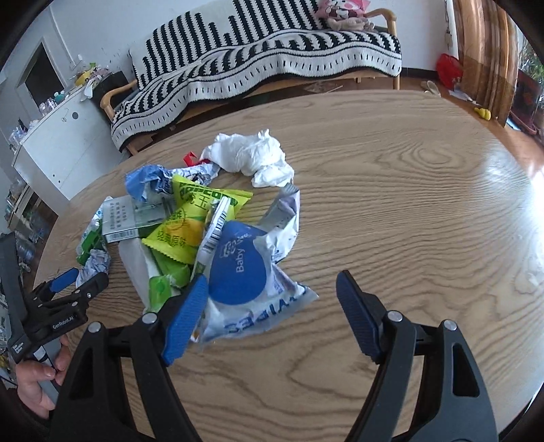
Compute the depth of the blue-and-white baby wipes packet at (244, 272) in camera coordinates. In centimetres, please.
11.3 cm.
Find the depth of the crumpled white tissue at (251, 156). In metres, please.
0.205 m.
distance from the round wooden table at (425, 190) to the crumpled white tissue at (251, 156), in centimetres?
17.9 cm.
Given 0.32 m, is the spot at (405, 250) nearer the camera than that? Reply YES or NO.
YES.
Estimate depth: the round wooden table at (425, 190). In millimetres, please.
162 mm.
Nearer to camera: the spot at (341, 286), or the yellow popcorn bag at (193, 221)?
The spot at (341, 286).
